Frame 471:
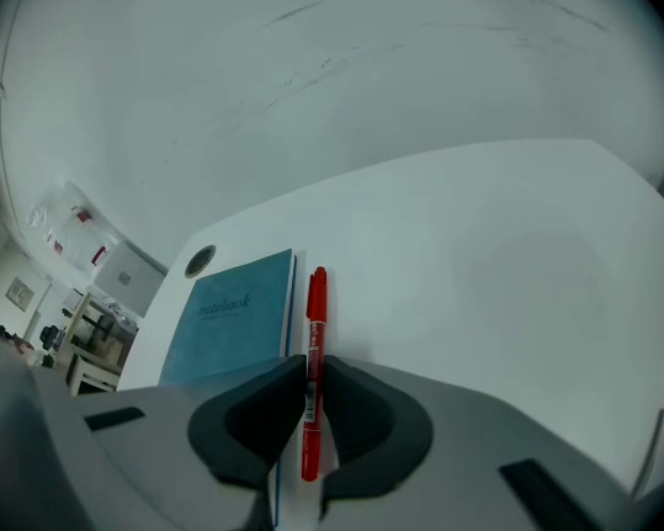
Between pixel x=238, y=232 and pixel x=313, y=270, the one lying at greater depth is pixel x=238, y=232.
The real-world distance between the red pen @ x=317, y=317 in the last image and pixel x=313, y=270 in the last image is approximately 5 centimetres.
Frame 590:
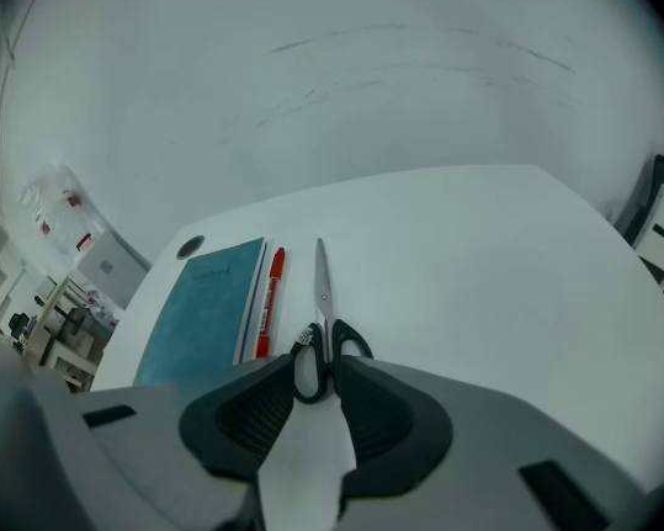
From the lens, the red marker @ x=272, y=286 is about 20 centimetres away.
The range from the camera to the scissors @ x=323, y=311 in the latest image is 17 centimetres.
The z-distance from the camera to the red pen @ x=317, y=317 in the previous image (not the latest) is 13 centimetres.
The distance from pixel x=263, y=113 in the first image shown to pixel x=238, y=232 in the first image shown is 31 centimetres.
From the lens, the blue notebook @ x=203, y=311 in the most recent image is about 18 centimetres away.
